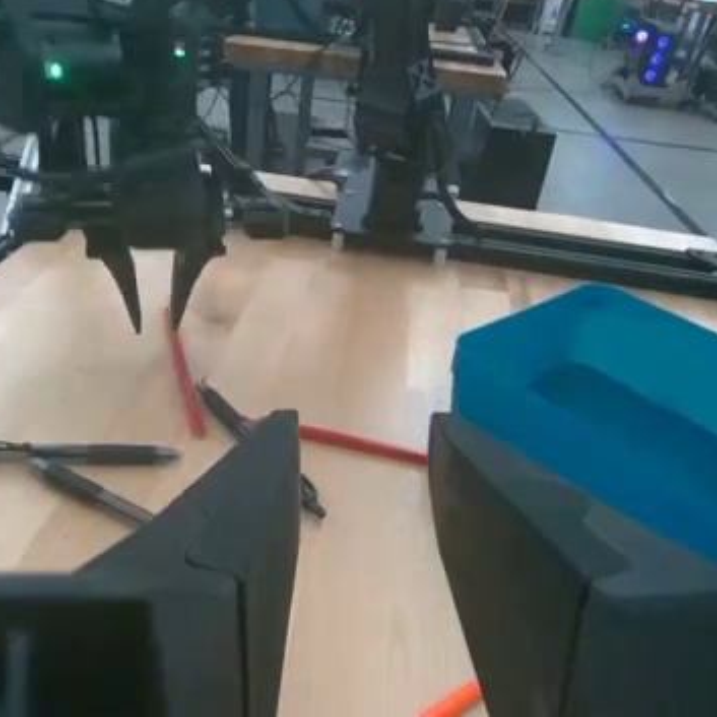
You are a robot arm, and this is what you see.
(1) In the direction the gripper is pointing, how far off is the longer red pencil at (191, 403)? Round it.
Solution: I'd say 31 centimeters.
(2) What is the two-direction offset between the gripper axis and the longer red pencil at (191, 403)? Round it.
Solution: It's 8 centimeters to the left and 14 centimeters down in the gripper's frame.
